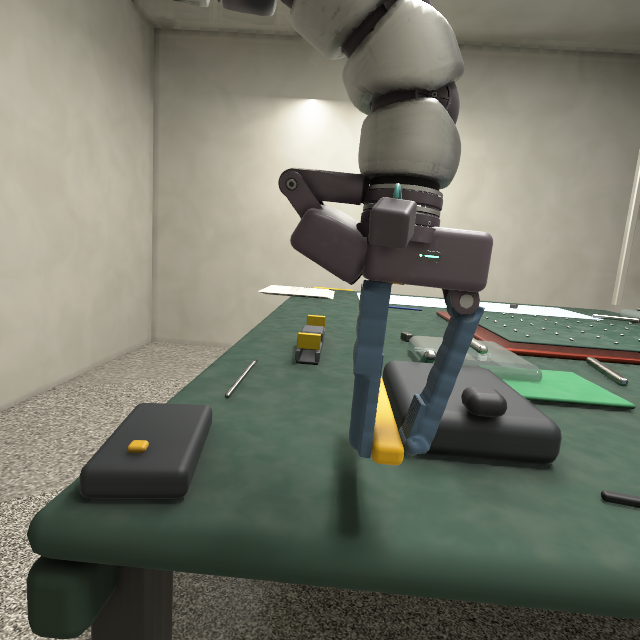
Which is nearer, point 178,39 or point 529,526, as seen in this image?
point 529,526

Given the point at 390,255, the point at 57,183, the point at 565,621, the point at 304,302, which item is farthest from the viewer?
the point at 57,183

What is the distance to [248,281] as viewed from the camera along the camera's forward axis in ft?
13.249

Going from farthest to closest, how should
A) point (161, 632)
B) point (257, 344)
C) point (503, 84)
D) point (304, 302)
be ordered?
point (503, 84), point (304, 302), point (257, 344), point (161, 632)

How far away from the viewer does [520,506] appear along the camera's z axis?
445mm

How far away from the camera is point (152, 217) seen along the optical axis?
3.990m

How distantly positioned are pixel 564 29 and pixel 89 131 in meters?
3.605

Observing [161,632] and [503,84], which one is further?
[503,84]

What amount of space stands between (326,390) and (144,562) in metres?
0.439

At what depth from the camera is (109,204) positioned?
10.655 feet

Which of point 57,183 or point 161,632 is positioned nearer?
point 161,632

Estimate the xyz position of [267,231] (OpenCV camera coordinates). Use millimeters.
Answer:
(-486, -819, 3957)

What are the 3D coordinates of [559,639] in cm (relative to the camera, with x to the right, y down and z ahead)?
(64.7, 86.3, 115.5)

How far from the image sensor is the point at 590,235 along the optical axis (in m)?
3.818

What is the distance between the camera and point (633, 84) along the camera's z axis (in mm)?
3611

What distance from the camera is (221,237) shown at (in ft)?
13.080

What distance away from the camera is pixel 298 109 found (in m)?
3.778

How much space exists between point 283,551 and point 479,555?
0.170m

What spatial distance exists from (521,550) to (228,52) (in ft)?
14.175

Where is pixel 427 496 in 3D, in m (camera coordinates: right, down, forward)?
(0.113, 0.186, 0.451)

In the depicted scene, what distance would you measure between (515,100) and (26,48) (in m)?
3.566

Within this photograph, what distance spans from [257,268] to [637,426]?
3554mm

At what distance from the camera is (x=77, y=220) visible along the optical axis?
2.874m
